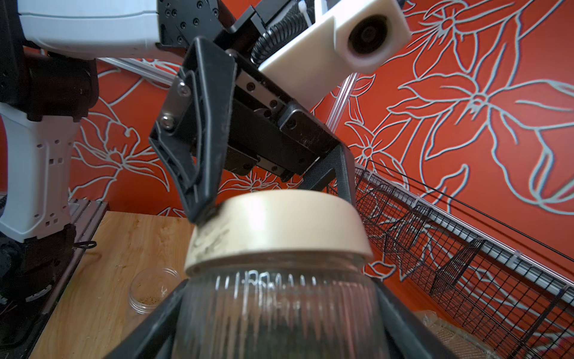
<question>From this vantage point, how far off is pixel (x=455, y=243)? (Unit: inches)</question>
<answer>Maybe 18.5 in.</answer>
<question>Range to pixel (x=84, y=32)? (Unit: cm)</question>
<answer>It's about 22.4 cm away.</answer>
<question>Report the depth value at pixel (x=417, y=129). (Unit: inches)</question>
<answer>It's roughly 23.2 in from the lens.</answer>
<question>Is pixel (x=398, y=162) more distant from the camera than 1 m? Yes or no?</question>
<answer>No</answer>
